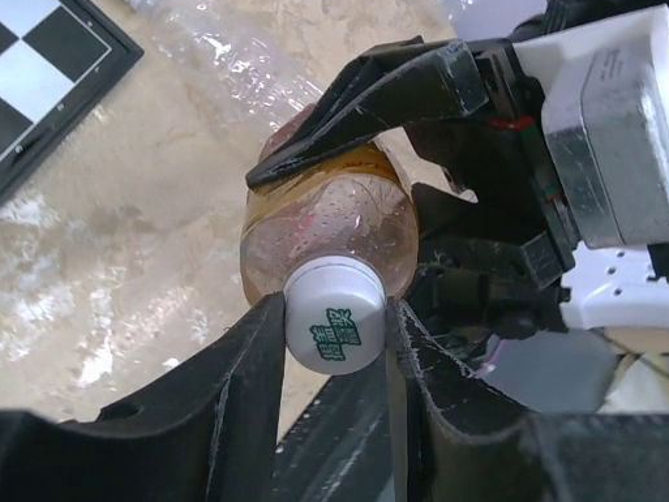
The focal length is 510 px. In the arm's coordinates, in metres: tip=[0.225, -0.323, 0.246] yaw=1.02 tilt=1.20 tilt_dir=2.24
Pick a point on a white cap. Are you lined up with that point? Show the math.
White cap: pixel (334, 294)
Going straight down, the gripper lands at: (333, 303)
Error right in the image ≈ -0.010 m
Error up in the image ≈ 0.001 m
Image right, in the arm's axes = (cos(yaw), sin(yaw)) = (cos(1.02), sin(1.02)) = (0.523, 0.852)
Image up, in the arm's axes = (-sin(yaw), cos(yaw)) = (-0.852, 0.523)
Move = error right × image right + error up × image up = -0.010 × (0.523, 0.852) + 0.001 × (-0.852, 0.523) = (-0.006, -0.008) m
Goal = tip + move = (0.225, -0.323) + (-0.006, -0.008) = (0.219, -0.331) m
Distance to move = √((-0.006)² + (-0.008)²) = 0.010 m
Lined up (within 0.02 m)? 0.010 < 0.02, so yes
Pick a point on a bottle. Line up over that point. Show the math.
Bottle: pixel (329, 240)
Going straight down, the gripper lands at: (333, 303)
Error right in the image ≈ 0.006 m
Error up in the image ≈ 0.020 m
Image right, in the arm's axes = (cos(yaw), sin(yaw)) = (cos(1.02), sin(1.02)) = (0.523, 0.852)
Image up, in the arm's axes = (-sin(yaw), cos(yaw)) = (-0.852, 0.523)
Move = error right × image right + error up × image up = 0.006 × (0.523, 0.852) + 0.020 × (-0.852, 0.523) = (-0.014, 0.016) m
Goal = tip + move = (0.225, -0.323) + (-0.014, 0.016) = (0.211, -0.307) m
Distance to move = √((-0.014)² + 0.016²) = 0.021 m
Lined up before moving (within 0.02 m)? 0.021 ≥ 0.02, so no
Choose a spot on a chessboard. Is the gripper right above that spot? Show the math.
Chessboard: pixel (12, 18)
Going straight down, the gripper lands at: (333, 303)
Error right in the image ≈ -0.071 m
Error up in the image ≈ 0.167 m
Image right, in the arm's axes = (cos(yaw), sin(yaw)) = (cos(1.02), sin(1.02)) = (0.523, 0.852)
Image up, in the arm's axes = (-sin(yaw), cos(yaw)) = (-0.852, 0.523)
Move = error right × image right + error up × image up = -0.071 × (0.523, 0.852) + 0.167 × (-0.852, 0.523) = (-0.179, 0.027) m
Goal = tip + move = (0.225, -0.323) + (-0.179, 0.027) = (0.046, -0.296) m
Distance to move = √((-0.179)² + 0.027²) = 0.181 m
Lined up (within 0.02 m)? 0.181 ≥ 0.02, so no
